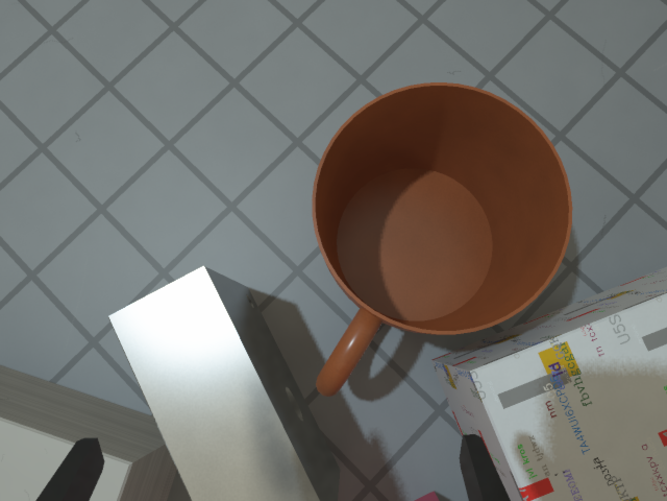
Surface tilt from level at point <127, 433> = 90 degrees
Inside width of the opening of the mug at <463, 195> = 9 cm
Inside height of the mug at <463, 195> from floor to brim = 8 cm
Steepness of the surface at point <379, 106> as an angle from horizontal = 89 degrees
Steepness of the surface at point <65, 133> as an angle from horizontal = 0 degrees
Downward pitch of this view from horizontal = 81 degrees
